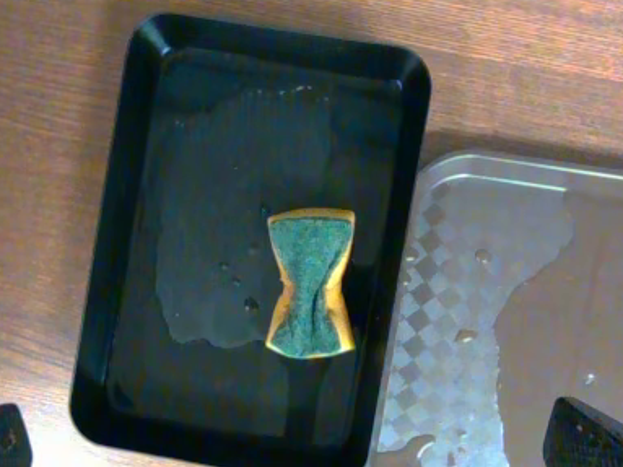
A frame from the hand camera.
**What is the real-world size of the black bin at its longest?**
0.278 m

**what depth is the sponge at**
0.330 m

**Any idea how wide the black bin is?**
0.192 m

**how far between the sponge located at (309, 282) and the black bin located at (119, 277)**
0.131 m

